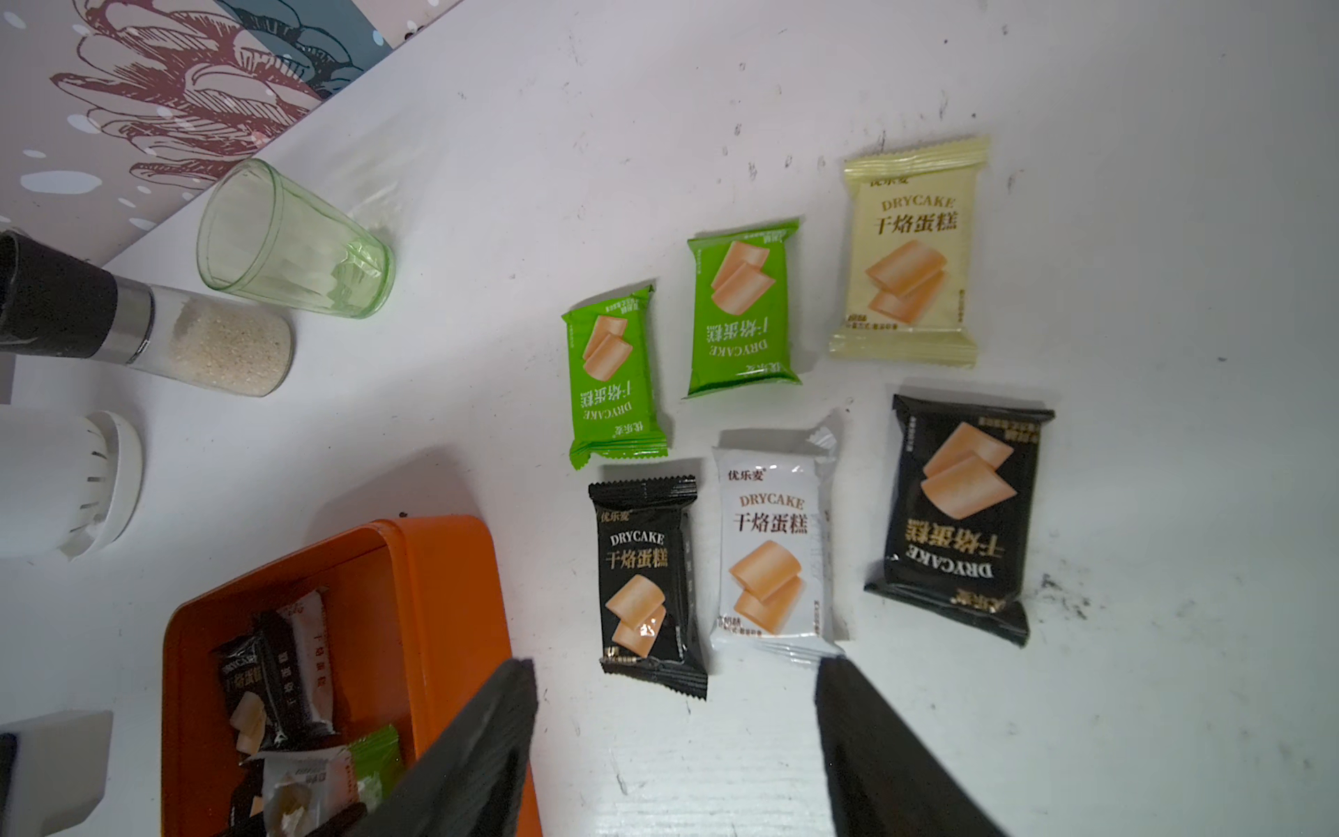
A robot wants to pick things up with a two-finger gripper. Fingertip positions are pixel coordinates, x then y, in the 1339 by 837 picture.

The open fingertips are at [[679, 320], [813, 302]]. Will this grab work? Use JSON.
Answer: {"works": true}

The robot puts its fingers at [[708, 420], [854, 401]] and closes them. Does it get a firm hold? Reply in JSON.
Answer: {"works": false, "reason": "slips"}

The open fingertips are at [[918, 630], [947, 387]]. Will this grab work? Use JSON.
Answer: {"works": true}

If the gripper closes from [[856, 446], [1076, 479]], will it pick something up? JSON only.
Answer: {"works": true}

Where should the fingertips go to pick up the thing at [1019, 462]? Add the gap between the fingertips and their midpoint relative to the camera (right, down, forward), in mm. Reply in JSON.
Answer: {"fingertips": [[861, 493], [1057, 533]], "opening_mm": 67, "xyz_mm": [111, 36, 183]}

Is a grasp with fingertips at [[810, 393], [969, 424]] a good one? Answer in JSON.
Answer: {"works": false, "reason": "misses"}

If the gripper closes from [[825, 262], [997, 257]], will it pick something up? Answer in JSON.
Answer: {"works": true}

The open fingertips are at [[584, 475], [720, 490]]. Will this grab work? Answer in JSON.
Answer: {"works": false, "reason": "blocked"}

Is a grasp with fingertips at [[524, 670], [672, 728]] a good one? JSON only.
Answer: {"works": false, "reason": "misses"}

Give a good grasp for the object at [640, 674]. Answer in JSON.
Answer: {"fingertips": [[589, 529], [709, 546]]}

